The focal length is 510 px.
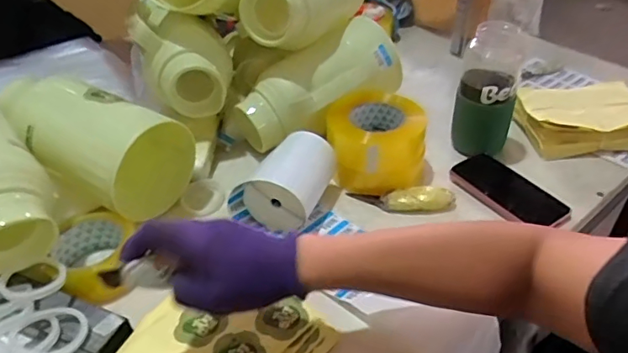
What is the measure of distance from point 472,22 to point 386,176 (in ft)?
1.612

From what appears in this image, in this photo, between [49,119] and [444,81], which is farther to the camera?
[444,81]

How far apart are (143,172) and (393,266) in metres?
0.419

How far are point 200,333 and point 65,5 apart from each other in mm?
877

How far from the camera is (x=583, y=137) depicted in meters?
0.733

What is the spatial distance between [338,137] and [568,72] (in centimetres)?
52.9

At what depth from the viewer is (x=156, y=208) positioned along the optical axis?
73.0cm

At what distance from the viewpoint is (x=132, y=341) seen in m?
0.517

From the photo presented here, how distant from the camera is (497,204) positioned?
0.659 metres

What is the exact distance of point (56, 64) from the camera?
39.03 inches

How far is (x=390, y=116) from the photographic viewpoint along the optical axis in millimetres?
731

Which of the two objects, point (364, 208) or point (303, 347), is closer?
point (303, 347)

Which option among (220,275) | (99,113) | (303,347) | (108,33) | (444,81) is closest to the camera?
(220,275)

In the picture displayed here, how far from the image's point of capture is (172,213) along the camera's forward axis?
2.211 ft

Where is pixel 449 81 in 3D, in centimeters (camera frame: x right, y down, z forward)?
(25.4, -17.6, 93.7)

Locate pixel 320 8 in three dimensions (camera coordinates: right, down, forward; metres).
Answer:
(0.011, -0.237, 0.725)

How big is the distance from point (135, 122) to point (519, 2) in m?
0.935

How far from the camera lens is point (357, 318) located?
544 millimetres

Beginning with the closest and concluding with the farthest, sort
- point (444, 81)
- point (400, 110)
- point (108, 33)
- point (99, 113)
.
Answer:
1. point (99, 113)
2. point (400, 110)
3. point (444, 81)
4. point (108, 33)

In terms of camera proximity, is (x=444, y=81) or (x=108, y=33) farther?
(x=108, y=33)

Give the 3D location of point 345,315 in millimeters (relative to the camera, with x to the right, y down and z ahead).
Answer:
(34, 152, 547)

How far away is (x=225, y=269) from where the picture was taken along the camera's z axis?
1.384 ft

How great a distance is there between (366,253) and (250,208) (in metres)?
0.260
